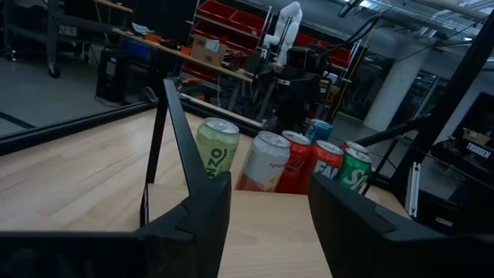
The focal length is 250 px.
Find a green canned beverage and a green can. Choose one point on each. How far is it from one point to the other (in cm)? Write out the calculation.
Green canned beverage: at (217, 135), depth ≈ 35.9 cm
Green can: at (353, 172), depth ≈ 45.1 cm
Gap in the image plane ≈ 24.5 cm
Depth gap = 45.1 - 35.9 = 9.2 cm
Straight-line distance = sqrt(gap in the image plane^2 + depth gap^2) = sqrt(24.5^2 + 9.2^2) = 26.2 cm
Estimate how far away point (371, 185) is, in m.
0.738
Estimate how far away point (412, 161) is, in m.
0.686
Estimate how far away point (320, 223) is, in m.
0.092
